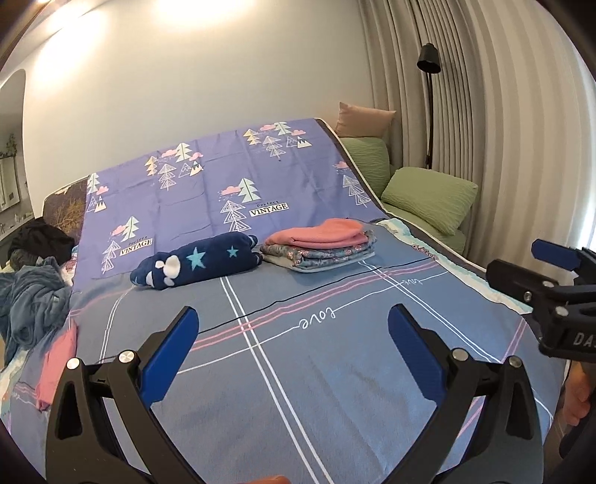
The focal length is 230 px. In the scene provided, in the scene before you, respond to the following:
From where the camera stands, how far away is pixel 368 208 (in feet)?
3.423

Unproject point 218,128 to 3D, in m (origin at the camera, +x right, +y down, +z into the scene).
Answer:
(-0.456, -0.673, 1.192)

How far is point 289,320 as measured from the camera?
36.9 centimetres

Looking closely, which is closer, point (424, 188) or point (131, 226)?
point (131, 226)

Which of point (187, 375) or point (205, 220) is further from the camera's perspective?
point (205, 220)

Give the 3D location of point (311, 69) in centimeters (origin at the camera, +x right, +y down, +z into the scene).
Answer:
(10.4, -115.1, 121.6)

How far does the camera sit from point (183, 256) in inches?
21.15

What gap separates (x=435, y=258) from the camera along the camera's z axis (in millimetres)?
603

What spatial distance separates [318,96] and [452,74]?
0.877 m

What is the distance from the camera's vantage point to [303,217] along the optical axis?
947 millimetres

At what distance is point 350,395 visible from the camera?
9.13 inches

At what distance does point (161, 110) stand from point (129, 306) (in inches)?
46.50

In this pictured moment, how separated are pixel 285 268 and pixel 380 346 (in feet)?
0.939

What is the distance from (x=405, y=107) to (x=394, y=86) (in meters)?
0.187

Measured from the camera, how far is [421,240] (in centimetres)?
75.6

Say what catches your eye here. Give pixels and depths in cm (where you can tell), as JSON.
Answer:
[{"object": "blue plaid bed sheet", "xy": [298, 372], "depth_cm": 27.1}, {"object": "black floor lamp", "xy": [428, 60]}, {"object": "loose pink garment", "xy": [56, 361]}]

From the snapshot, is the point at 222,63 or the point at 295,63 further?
the point at 295,63

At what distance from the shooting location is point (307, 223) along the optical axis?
0.931m
